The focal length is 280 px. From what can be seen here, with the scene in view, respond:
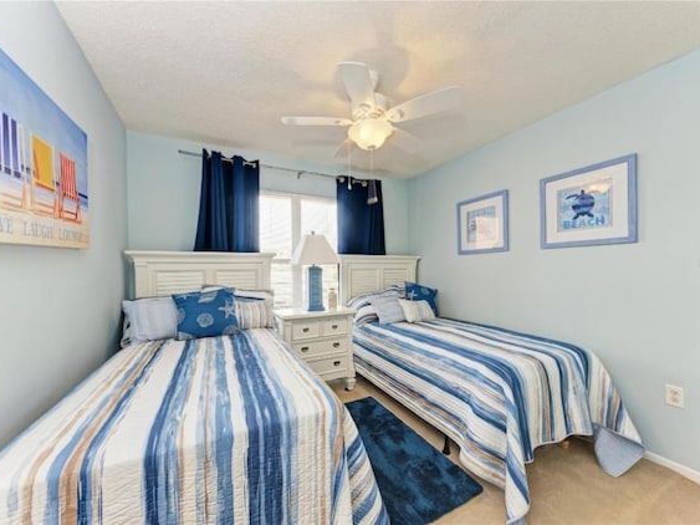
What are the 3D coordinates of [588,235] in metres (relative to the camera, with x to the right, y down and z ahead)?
(1.67, -0.19, 1.98)

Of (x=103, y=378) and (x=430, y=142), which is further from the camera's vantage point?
(x=430, y=142)

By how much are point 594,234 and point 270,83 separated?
7.84 ft

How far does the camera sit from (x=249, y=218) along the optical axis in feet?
8.76

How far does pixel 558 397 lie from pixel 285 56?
2.45m

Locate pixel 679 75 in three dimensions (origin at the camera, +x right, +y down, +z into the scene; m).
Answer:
(1.87, -1.06, 1.61)

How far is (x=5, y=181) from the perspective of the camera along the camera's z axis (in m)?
0.83

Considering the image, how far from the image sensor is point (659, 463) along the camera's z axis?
65.4 inches

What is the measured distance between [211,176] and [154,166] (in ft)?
1.57

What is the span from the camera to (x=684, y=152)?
5.26 feet

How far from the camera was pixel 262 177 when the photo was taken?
112 inches

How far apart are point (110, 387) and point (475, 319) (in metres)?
2.81

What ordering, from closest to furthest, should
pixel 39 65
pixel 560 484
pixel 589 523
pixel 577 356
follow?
pixel 39 65, pixel 589 523, pixel 560 484, pixel 577 356

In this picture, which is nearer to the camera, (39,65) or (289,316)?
(39,65)

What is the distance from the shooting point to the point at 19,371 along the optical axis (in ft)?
3.09

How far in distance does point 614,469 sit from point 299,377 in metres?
1.87

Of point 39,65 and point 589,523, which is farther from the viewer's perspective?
point 589,523

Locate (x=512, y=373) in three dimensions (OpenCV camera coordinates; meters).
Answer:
(0.88, 0.60, 1.52)

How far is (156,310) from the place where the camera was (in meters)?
1.91

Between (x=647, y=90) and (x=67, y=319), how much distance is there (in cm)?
342

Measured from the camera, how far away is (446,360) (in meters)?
1.80

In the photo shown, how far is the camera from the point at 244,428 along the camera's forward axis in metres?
0.87

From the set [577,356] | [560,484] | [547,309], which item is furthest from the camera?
[547,309]
